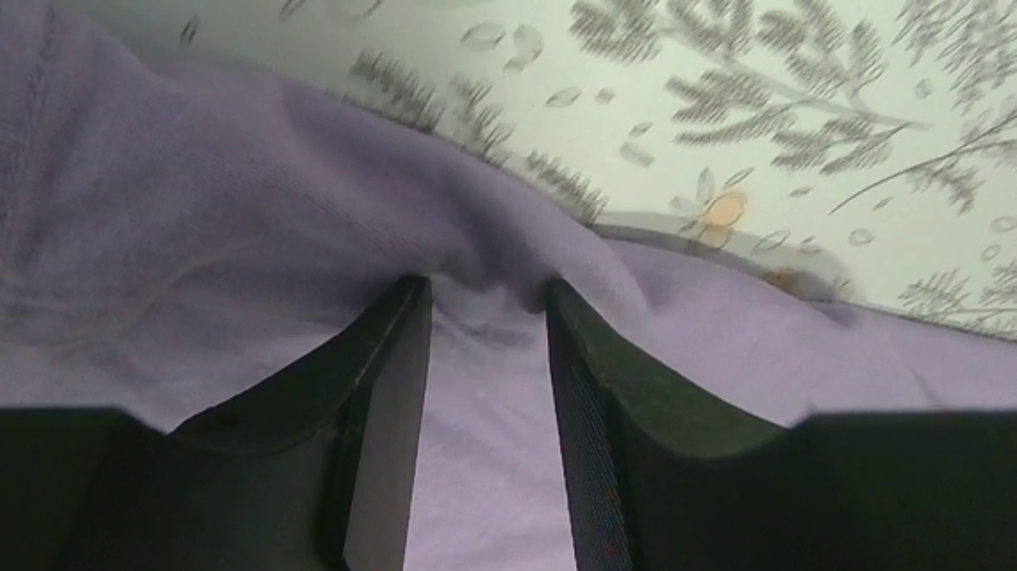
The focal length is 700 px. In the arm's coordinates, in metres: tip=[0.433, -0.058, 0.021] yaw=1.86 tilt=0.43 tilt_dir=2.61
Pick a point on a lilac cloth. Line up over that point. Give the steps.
Lilac cloth: pixel (156, 234)
Spot straight below the gripper: (481, 289)
Gap right in the picture ≈ -0.058 m
Gap up in the picture ≈ 0.030 m
Picture right, in the arm's axes = (cos(yaw), sin(yaw)) = (cos(1.86), sin(1.86)) = (-0.285, 0.958)
Picture up, in the arm's axes = (-sin(yaw), cos(yaw)) = (-0.958, -0.285)
Move = gap right · picture right + gap up · picture up = -0.058 · (-0.285, 0.958) + 0.030 · (-0.958, -0.285) = (-0.012, -0.064) m
Target = tip + move = (0.433, -0.058) + (-0.012, -0.064) = (0.421, -0.122) m
Distance to move = √((-0.012)² + (-0.064)²) = 0.065 m
Lined up before the move (within 0.02 m)? 0.065 ≥ 0.02, so no
